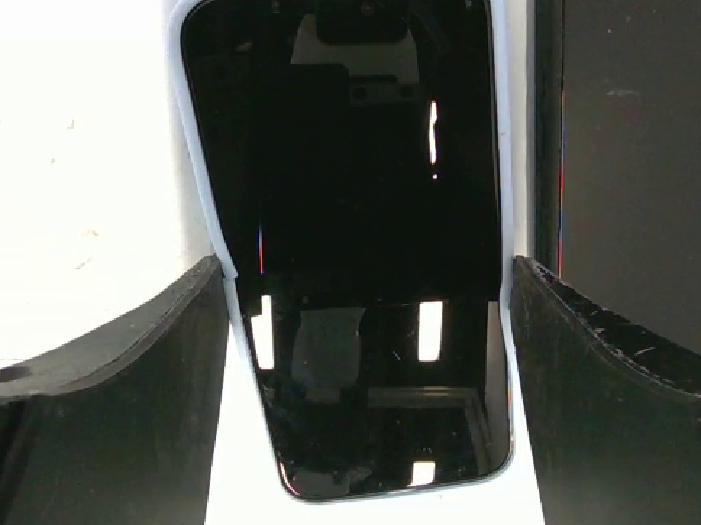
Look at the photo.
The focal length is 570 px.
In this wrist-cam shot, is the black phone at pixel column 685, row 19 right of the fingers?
Yes.
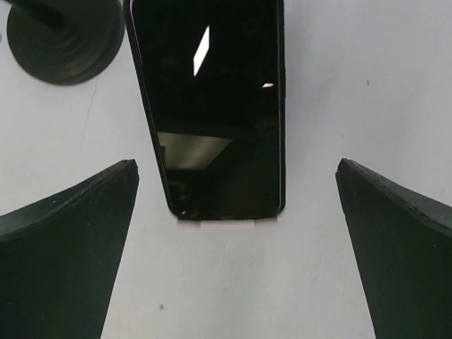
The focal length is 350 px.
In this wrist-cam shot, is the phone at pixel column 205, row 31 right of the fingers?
No.
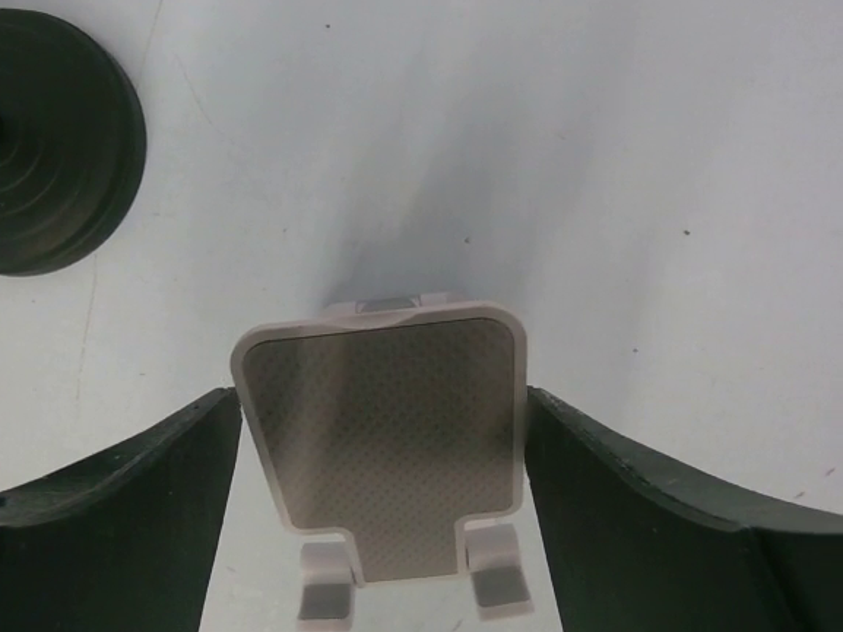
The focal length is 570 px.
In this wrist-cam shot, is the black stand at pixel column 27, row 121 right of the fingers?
No.
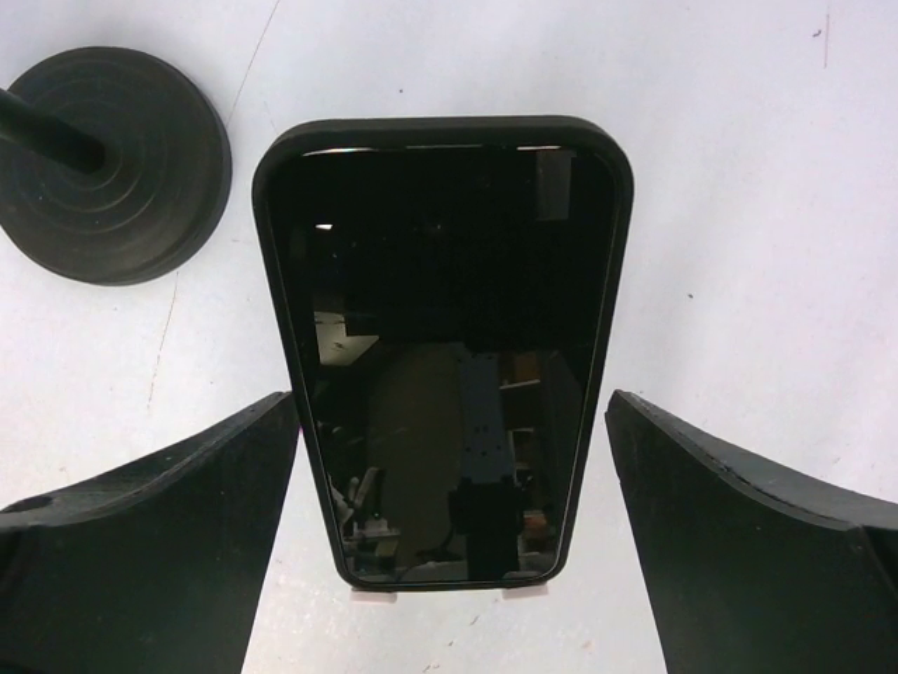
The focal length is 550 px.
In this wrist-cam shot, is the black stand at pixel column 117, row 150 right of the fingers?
No.
